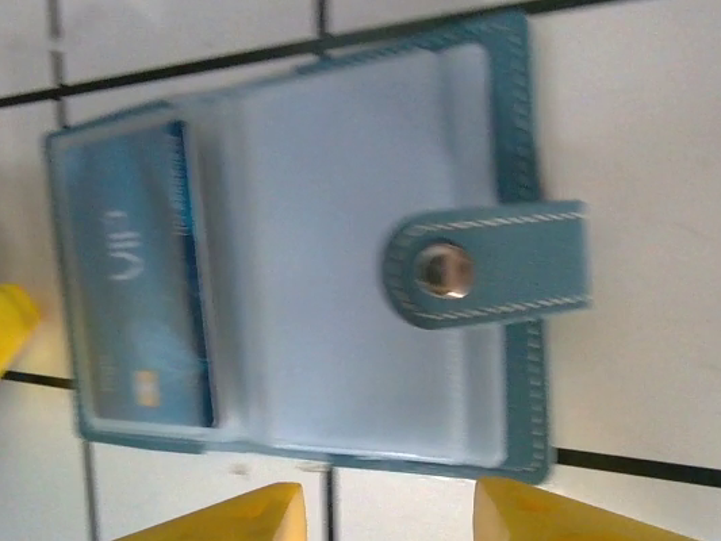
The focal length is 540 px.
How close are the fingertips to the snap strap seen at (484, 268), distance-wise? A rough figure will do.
0.05 meters, roughly.
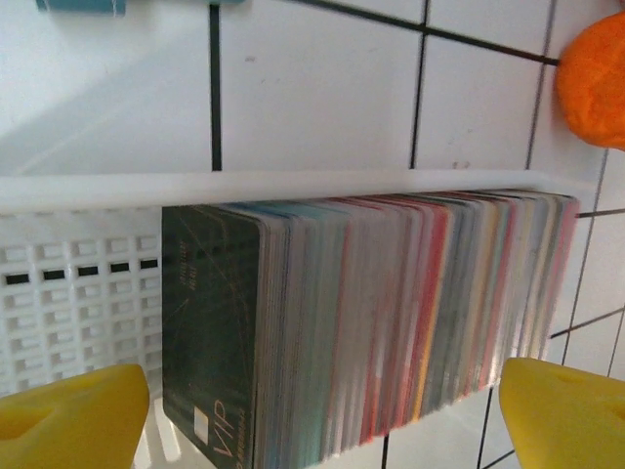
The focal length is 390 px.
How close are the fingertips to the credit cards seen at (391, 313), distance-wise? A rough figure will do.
0.04 meters, roughly.
